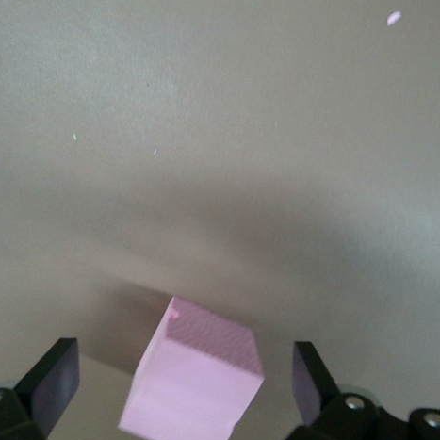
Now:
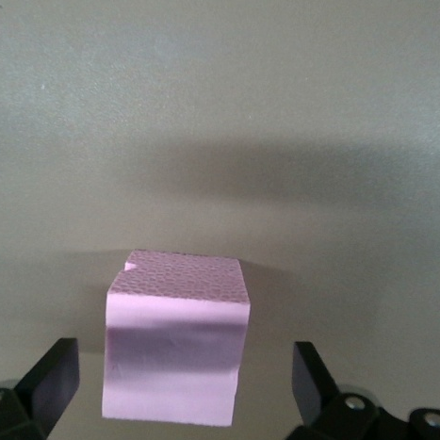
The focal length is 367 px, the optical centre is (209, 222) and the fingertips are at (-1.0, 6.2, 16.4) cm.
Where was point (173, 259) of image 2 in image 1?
[204, 315]
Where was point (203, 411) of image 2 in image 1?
out of view
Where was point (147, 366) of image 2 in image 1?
[169, 401]
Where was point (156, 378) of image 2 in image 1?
[173, 412]
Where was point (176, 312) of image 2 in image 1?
[207, 368]
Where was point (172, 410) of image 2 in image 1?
[176, 436]
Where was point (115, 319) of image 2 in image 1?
[158, 359]
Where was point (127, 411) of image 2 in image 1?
[140, 428]
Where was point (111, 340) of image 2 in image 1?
[149, 373]
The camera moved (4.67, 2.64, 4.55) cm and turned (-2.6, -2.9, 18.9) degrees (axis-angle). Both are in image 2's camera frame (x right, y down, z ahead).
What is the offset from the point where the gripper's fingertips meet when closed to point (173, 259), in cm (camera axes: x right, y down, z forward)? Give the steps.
Same point in image 1: (204, 315)
Lens distortion: small
Without the rotation = (204, 315) rotated by (2.6, 2.9, -18.9) degrees = (250, 292)
Disparity in x = 250 - 173 = 77 px
Pixels from centre = 250 - 209 = 41 px
Depth = (focal length * move right - pixels from centre * move ahead) / disparity = (367 * 4.67 - 41 * 4.55) / 77 = (1713.89 - 186.55) / 77 = 1527.34 / 77 = 19.8 cm
Right of the camera = (x - centre x) * depth / focal length = (173 - 209) * 19.8 / 367 = -1.9 cm
Down from the camera = (y - centre y) * depth / focal length = (259 - 222) * 19.8 / 367 = 2.0 cm
From the fingertips = (right, down, depth) - fingertips = (-1.9, 2.0, 19.8) - (-1.0, 6.2, 16.4) = (-0.9, -4.2, 3.4) cm
Between the fingers? no
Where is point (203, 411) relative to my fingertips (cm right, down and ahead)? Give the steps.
Same point in image 1: out of view, so can't triangulate
Estimated depth ≈ 16.4 cm
Right of the camera = (x - centre x) * depth / focal length = (203 - 209) * 16.4 / 367 = -0.3 cm
Down from the camera = (y - centre y) * depth / focal length = (411 - 222) * 16.4 / 367 = 8.4 cm
From the fingertips = (right, down, depth) - fingertips = (-0.3, 8.4, 16.4) - (-1.0, 6.2, 16.4) = (0.7, 2.2, 0.0) cm
Between the fingers? no
